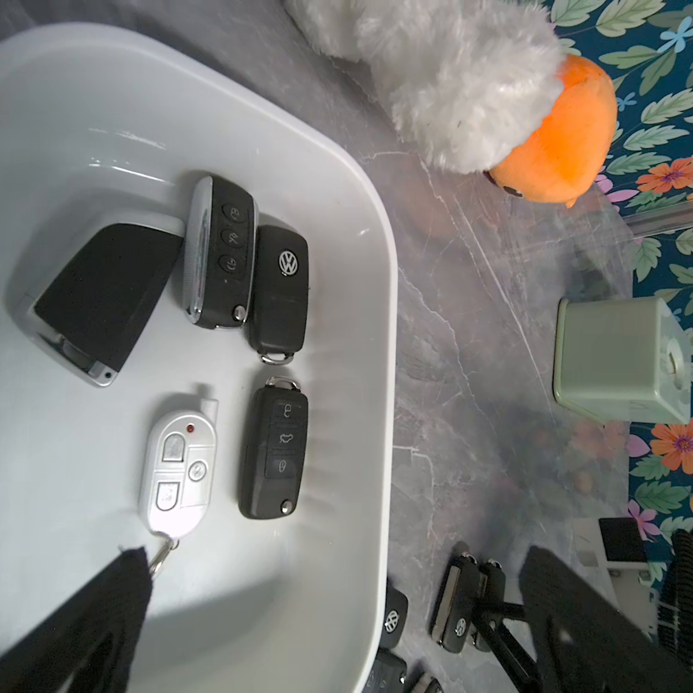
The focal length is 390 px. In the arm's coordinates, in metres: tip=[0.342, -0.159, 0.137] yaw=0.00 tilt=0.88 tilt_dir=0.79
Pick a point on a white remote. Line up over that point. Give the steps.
White remote: at (178, 468)
Spot straight below the gripper: (187, 487)
Offset right in the picture ≈ -0.005 m
Offset up in the picture ≈ 0.009 m
Picture right, in the arm's axes = (cos(yaw), sin(yaw)) = (cos(0.00), sin(0.00)) = (1.000, 0.000)
Picture up, in the arm's axes = (-sin(yaw), cos(yaw)) = (0.000, 1.000)
Move = offset right × picture right + offset up × picture up = -0.005 × (1.000, 0.000) + 0.009 × (0.000, 1.000) = (-0.005, 0.009) m
Target = tip + move = (0.342, -0.159) + (-0.005, 0.009) = (0.337, -0.150) m
Length of the move = √((-0.005)² + 0.009²) = 0.010 m
Lined up before the move (within 0.02 m)? 0.010 < 0.02, so yes
